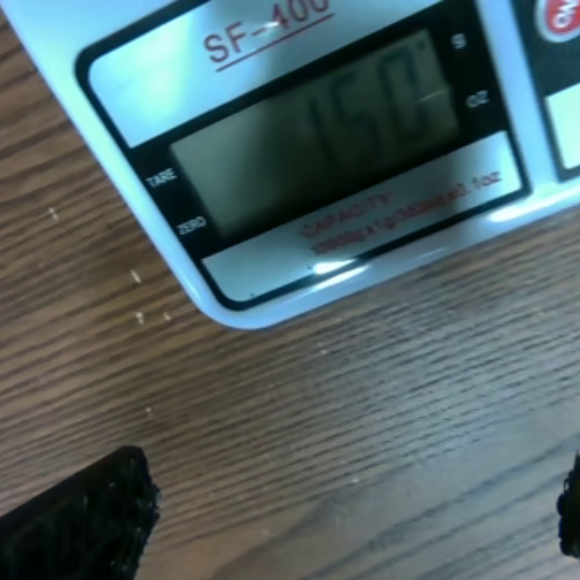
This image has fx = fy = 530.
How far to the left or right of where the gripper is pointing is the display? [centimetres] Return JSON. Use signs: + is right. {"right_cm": -1.0}
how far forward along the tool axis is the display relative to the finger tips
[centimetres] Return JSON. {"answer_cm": 3.0}
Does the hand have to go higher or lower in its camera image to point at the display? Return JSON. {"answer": "up"}
